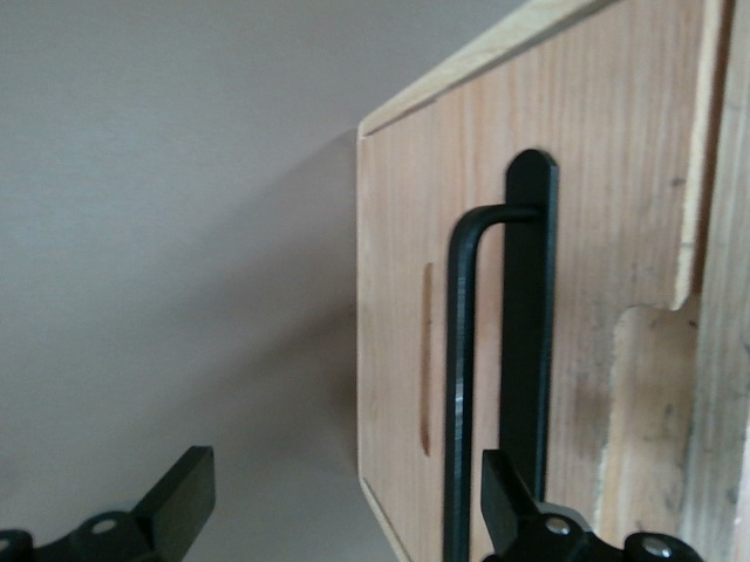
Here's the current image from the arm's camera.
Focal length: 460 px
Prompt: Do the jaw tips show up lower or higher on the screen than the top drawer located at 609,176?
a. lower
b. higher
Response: a

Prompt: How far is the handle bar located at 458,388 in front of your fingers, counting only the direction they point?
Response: 0.009 m

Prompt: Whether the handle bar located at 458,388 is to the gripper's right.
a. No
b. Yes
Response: b

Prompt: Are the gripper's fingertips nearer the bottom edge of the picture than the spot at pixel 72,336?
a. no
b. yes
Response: b

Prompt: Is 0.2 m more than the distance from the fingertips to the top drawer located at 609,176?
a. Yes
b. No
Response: a

